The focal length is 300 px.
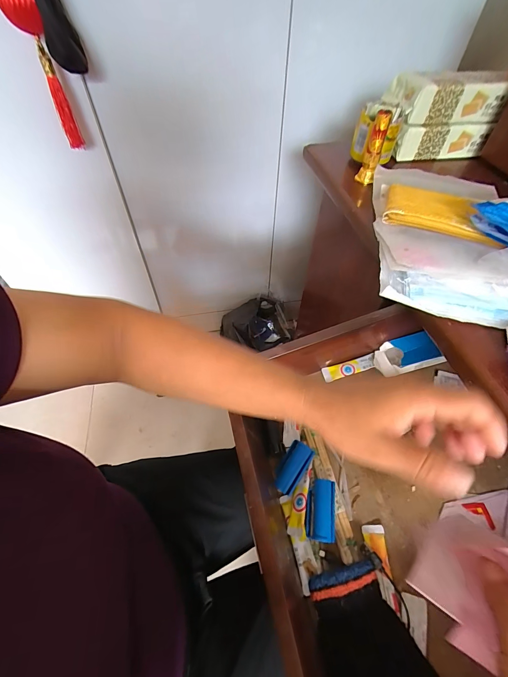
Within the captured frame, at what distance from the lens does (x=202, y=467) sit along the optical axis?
0.456 m

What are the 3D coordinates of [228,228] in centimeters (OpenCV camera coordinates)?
(-9.7, -41.0, 111.8)

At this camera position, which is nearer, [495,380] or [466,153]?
[495,380]

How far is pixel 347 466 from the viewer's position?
0.394 meters

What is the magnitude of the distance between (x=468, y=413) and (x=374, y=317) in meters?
0.215

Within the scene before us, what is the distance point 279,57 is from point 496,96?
1.198ft

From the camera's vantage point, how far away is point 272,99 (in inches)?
24.07

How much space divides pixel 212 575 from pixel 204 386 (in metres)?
0.355

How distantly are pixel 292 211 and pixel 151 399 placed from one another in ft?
2.556

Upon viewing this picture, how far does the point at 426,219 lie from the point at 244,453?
1.072 feet

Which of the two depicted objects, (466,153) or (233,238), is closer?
(466,153)

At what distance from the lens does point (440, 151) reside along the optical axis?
0.486 m

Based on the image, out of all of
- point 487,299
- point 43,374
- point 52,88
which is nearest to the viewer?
point 43,374

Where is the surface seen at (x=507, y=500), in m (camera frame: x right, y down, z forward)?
(0.283, 0.180, 0.335)

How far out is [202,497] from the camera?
409 millimetres

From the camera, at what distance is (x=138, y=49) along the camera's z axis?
38.1 cm

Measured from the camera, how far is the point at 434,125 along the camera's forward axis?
0.458m

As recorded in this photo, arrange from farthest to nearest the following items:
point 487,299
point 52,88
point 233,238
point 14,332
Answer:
point 233,238 → point 52,88 → point 487,299 → point 14,332

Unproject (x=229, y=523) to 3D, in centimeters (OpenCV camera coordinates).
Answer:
(-3.4, 25.5, 41.3)

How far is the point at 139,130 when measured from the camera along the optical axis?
2.088ft

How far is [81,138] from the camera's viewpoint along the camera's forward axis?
21.16 inches

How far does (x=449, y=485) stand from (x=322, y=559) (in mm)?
226
